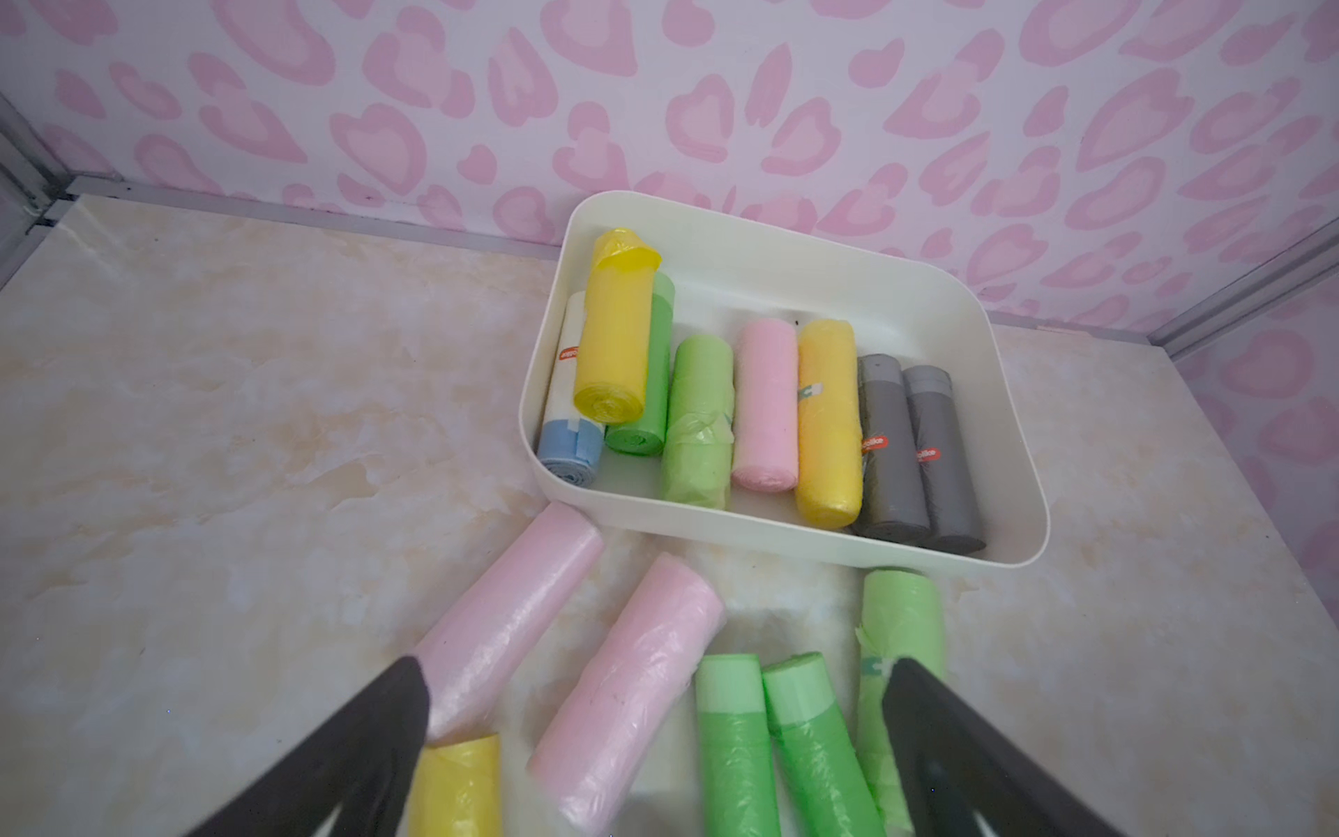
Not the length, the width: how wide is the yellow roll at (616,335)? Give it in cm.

4.5cm

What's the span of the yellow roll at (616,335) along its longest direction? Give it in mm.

135mm

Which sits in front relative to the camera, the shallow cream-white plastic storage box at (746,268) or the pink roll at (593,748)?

the pink roll

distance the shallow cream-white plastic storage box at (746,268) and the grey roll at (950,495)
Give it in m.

0.244m

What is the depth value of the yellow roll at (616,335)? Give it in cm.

31.1cm

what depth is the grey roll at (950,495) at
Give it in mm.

351mm

